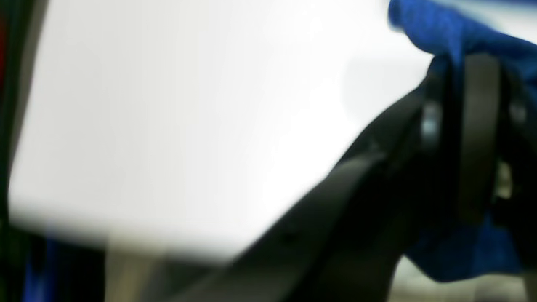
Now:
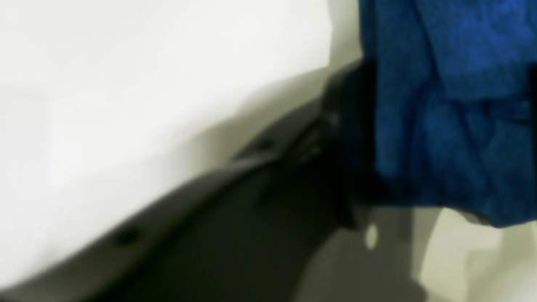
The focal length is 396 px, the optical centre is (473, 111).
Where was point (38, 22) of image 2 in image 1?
out of view
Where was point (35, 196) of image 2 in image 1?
[331, 6]
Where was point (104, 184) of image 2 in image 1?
[359, 0]
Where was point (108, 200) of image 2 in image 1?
[362, 9]
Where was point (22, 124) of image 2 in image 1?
out of view
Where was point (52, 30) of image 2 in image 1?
out of view
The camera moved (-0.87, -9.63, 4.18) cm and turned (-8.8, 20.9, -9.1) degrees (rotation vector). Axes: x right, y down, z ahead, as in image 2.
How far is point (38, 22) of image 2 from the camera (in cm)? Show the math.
In image 1: out of view, so can't triangulate
Depth by eye ≈ 7.9 cm
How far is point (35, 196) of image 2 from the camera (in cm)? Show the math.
In image 1: (331, 6)
Lens distortion: too large to triangulate
Depth by eye ≈ 8.2 cm
